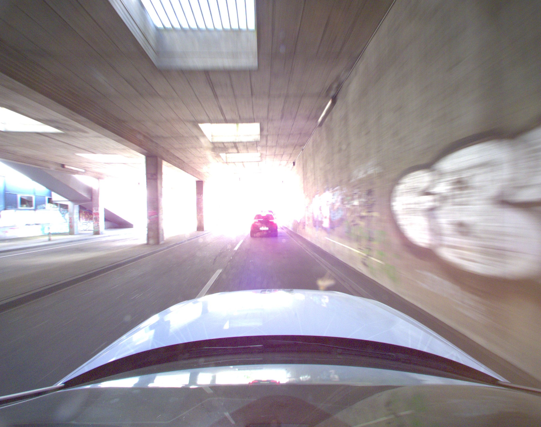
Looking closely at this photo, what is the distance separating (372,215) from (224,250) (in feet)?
19.7

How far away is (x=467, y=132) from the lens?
2226 mm

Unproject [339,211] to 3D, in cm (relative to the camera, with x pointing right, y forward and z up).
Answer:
(193, 604, 2)

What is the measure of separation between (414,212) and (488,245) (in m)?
1.06

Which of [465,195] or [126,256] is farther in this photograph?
[126,256]

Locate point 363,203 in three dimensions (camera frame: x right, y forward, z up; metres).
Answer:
(2.03, 4.59, 0.20)

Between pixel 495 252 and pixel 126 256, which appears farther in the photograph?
pixel 126 256

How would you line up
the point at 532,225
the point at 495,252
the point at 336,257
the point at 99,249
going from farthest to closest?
the point at 99,249
the point at 336,257
the point at 495,252
the point at 532,225

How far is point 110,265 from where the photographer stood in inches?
223

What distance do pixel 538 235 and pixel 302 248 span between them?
7.10 meters

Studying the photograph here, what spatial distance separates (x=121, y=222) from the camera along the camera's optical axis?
72.9 ft

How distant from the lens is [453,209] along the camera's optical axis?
2402 mm

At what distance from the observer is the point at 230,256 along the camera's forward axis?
7215 millimetres

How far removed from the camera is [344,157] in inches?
220

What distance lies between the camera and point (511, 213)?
1849mm

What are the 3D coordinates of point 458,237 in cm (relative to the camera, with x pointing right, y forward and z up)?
(214, 234, -29)

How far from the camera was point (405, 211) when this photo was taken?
3.24 metres

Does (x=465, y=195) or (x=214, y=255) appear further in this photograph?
(x=214, y=255)

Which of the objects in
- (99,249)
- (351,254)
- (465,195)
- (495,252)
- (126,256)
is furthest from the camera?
(99,249)

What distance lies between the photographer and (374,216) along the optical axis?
13.6 feet

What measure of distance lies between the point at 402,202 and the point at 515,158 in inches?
60.5

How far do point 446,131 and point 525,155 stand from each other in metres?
0.90

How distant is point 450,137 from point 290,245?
7.61 metres
